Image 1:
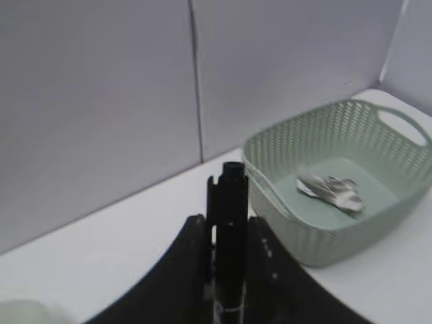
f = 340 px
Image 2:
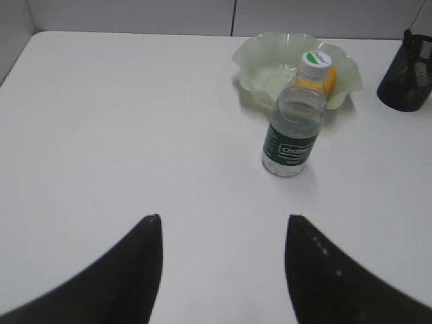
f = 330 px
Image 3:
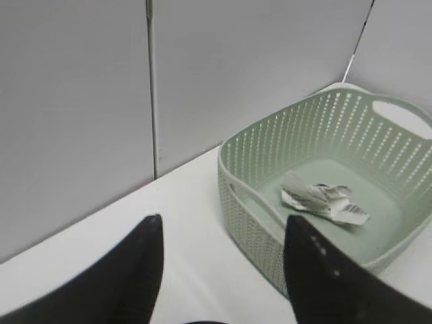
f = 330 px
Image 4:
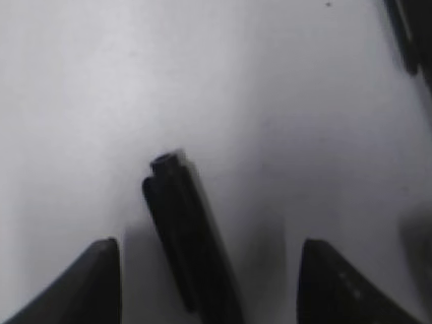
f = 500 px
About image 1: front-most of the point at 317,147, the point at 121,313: the point at 121,313
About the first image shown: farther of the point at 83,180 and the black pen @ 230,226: the point at 83,180
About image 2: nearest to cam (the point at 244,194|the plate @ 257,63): the point at 244,194
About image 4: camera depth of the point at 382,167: 131 millimeters
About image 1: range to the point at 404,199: 346 millimeters
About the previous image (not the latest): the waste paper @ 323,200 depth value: 324 millimeters
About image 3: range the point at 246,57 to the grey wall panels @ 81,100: 194 millimeters
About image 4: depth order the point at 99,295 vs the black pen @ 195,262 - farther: the black pen @ 195,262
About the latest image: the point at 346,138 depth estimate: 130 millimeters
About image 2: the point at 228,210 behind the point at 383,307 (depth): 343 millimeters
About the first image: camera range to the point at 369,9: 513 millimeters
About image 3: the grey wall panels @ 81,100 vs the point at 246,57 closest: the grey wall panels @ 81,100
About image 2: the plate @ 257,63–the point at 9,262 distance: 471 millimeters
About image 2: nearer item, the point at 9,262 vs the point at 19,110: the point at 9,262
